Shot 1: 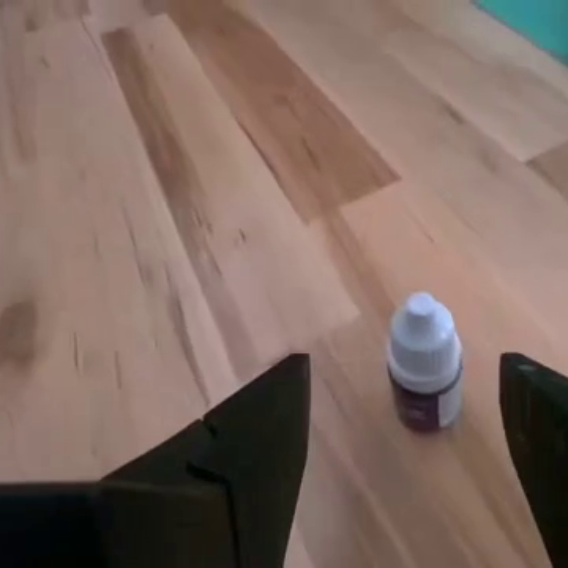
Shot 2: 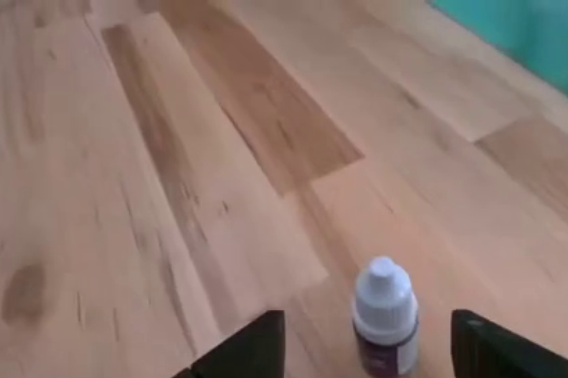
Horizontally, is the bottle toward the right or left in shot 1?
Right.
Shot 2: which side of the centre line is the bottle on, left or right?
Right.
